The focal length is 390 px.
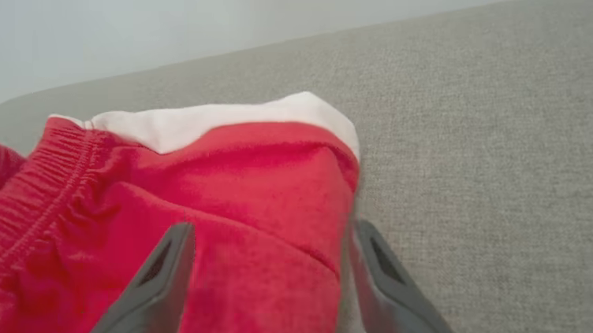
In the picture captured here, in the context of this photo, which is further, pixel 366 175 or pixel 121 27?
pixel 121 27

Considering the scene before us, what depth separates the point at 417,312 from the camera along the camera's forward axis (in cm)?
7.6

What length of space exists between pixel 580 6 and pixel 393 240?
0.617ft

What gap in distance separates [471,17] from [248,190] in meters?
0.178

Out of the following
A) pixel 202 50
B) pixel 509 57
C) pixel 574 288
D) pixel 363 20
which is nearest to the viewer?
pixel 574 288

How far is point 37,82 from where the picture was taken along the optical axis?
0.691 meters

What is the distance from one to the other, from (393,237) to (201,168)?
9.0cm

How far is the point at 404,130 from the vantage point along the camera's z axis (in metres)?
0.177

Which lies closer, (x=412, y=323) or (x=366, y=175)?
(x=412, y=323)

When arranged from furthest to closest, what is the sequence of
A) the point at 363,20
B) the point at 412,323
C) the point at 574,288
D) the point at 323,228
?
the point at 363,20 → the point at 323,228 → the point at 574,288 → the point at 412,323

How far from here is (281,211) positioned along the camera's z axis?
0.149m

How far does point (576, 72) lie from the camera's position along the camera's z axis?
178mm

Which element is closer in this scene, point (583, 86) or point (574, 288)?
point (574, 288)

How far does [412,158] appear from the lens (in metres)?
0.161

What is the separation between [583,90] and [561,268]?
0.305ft

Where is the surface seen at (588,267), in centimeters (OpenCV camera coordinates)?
(8.4, 2.9, 10.9)

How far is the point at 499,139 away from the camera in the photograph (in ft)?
0.514

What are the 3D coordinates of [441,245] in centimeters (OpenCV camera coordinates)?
(4.8, 2.6, 12.6)

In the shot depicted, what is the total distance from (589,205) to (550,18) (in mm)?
140

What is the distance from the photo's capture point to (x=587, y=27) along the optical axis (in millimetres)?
205

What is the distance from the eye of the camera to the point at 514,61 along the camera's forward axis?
0.641 feet

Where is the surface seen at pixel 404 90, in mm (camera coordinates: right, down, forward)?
(54, -37, 202)

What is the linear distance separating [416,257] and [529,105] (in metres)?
0.090
